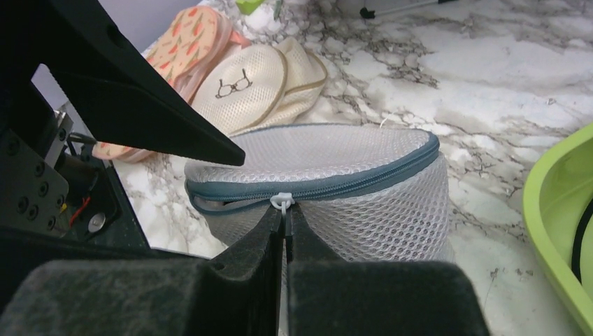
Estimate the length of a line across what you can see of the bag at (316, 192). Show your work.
Physical size ≈ 13.9 cm
Endpoints: (187, 192), (447, 192)
Size in pixels = 447 - 187 = 260 px
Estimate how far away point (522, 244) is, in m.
0.242
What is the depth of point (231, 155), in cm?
15.2
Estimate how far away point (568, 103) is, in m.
0.281
